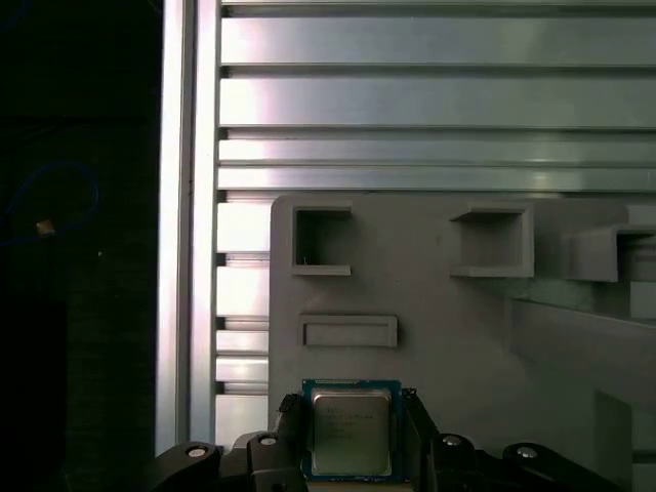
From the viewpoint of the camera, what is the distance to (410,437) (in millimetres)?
130

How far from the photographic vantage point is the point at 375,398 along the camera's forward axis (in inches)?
5.70

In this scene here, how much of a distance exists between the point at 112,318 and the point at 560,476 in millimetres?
1220

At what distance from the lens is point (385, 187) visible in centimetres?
25.4

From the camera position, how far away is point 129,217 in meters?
1.128

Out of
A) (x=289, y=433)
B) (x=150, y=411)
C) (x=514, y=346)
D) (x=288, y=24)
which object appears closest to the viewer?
(x=289, y=433)

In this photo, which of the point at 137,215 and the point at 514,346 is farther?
the point at 137,215

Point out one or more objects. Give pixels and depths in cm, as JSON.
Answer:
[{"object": "cpu", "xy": [351, 432], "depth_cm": 14.5}]

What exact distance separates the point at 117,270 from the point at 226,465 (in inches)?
45.73

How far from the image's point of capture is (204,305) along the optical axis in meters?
0.253

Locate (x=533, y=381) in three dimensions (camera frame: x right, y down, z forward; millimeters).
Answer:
(123, 79, 242)

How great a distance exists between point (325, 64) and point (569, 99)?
0.511ft

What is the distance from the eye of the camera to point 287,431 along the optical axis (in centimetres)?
12.2

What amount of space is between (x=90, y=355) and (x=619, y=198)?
4.073ft

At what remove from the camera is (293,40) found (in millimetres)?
257

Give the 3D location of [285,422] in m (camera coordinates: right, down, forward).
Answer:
(-0.014, 0.054, 0.128)

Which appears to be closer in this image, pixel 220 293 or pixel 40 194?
pixel 220 293

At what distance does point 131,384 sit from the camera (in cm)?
110.6
